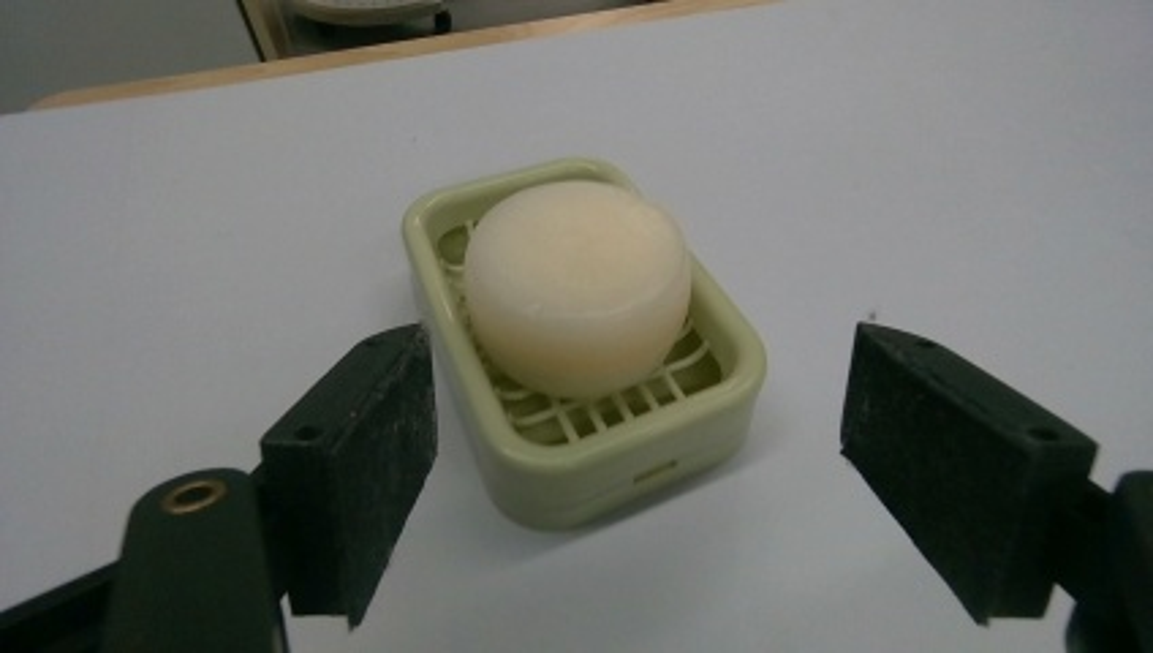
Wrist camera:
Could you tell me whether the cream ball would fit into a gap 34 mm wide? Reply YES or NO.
NO

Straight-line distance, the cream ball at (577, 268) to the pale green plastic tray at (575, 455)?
50 mm

